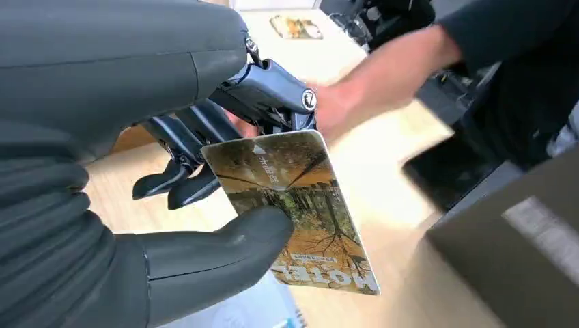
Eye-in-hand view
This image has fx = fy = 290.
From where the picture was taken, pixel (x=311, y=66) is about 18.5 in away.
